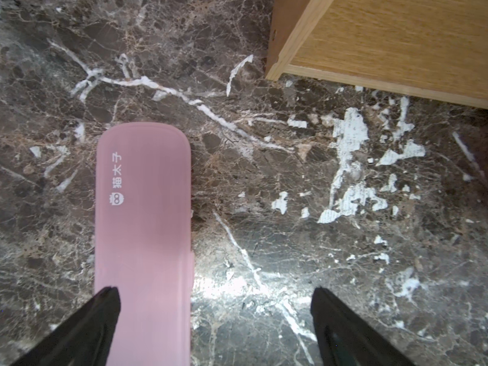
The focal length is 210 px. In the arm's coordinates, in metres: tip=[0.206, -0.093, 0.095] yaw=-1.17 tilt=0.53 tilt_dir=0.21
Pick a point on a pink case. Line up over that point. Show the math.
Pink case: at (145, 263)
Where the gripper would land: (204, 247)
Offset right in the picture ≈ -0.047 m
Offset up in the picture ≈ -0.006 m
Picture right, in the arm's axes = (cos(yaw), sin(yaw)) = (cos(-1.17), sin(-1.17)) = (0.390, -0.921)
Picture up, in the arm's axes = (-sin(yaw), cos(yaw)) = (0.921, 0.390)
Move = offset right · picture right + offset up · picture up = -0.047 · (0.390, -0.921) + (-0.006) · (0.921, 0.390) = (-0.024, 0.041) m
New position = tip + move = (0.206, -0.093) + (-0.024, 0.041) = (0.182, -0.052) m
Length of the move = √((-0.024)² + 0.041²) = 0.048 m
Lined up before the move (within 0.02 m)? 0.048 ≥ 0.02, so no
